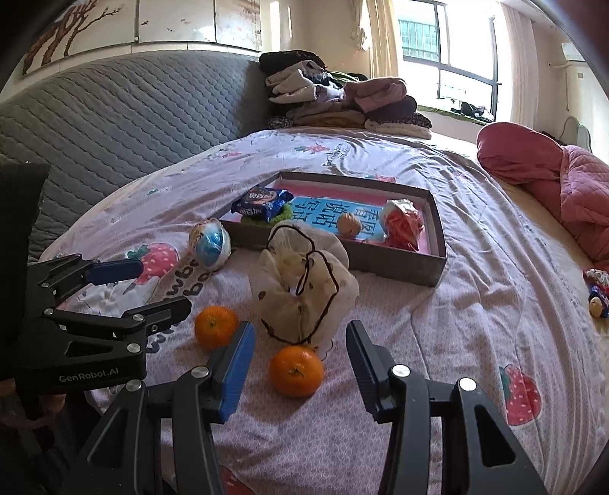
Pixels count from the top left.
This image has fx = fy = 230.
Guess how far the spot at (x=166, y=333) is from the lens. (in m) 0.195m
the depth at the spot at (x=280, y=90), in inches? 44.5in
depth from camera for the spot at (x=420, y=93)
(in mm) 2269mm
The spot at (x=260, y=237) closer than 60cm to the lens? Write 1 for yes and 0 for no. 1
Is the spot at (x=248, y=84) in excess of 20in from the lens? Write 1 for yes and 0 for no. 1
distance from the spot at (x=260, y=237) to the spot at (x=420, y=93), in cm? 352.0cm
